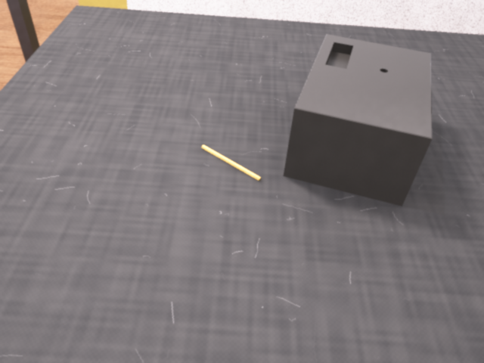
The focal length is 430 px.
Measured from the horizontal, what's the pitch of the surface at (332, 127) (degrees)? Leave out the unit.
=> 90
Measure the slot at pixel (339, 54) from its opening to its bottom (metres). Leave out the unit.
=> 0.008
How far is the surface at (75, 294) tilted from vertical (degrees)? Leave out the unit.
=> 90
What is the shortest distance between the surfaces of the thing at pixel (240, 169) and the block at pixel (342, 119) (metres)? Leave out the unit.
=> 0.017
